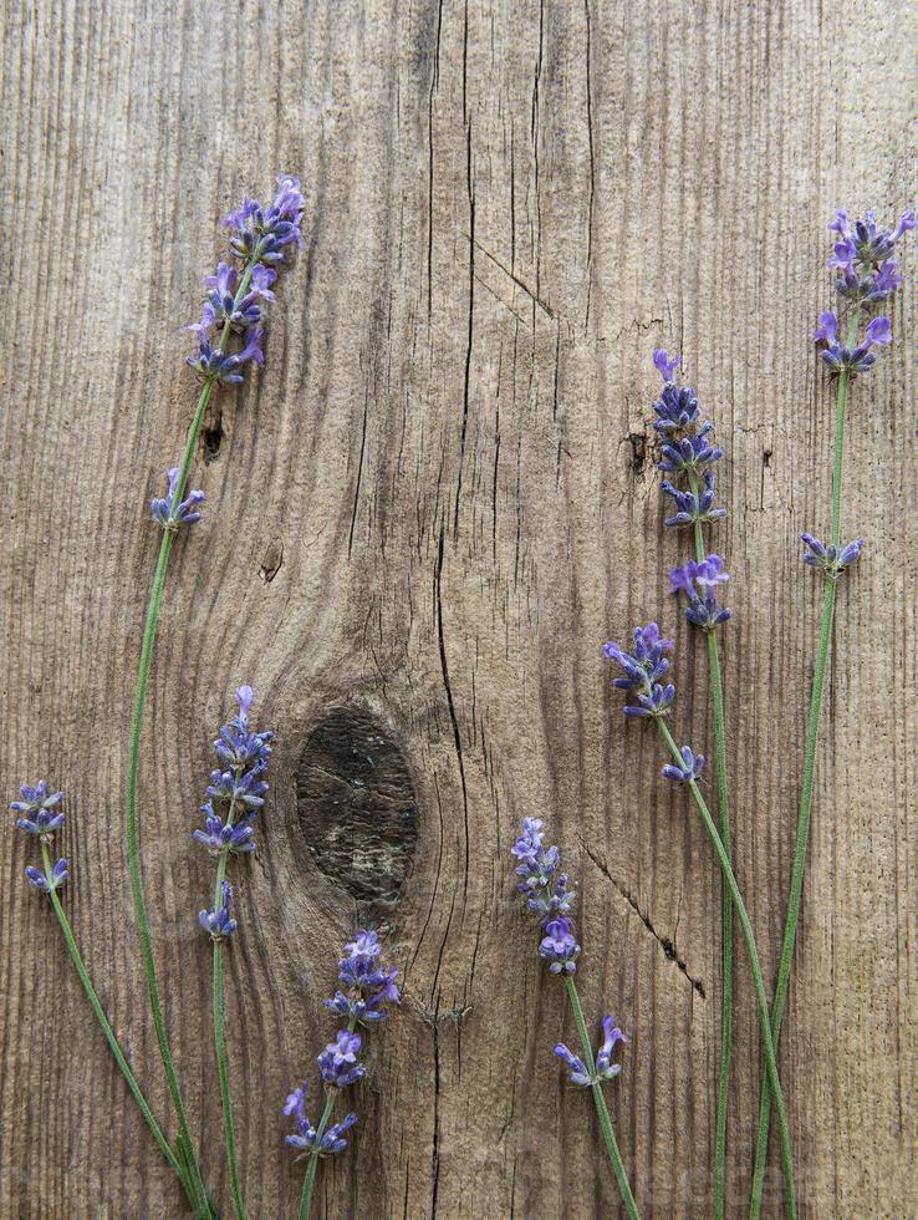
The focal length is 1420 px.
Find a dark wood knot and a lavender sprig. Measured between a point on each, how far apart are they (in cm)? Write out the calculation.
Dark wood knot: pixel (358, 809), depth ~ 27.9 cm
Lavender sprig: pixel (47, 884), depth ~ 27.5 cm
Offset across the image ~ 6.1 cm
Depth offset = 27.9 - 27.5 = 0.4 cm
Straight-line distance = sqrt(offset across the image**2 + depth offset**2) = sqrt(6.1**2 + 0.4**2) = 6.1 cm
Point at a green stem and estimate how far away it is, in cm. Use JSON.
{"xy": [106, 1021], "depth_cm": 27.5}
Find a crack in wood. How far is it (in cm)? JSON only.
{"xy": [648, 924], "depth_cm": 27.8}
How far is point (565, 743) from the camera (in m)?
0.282
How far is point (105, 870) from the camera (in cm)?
27.9
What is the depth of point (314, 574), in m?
0.285
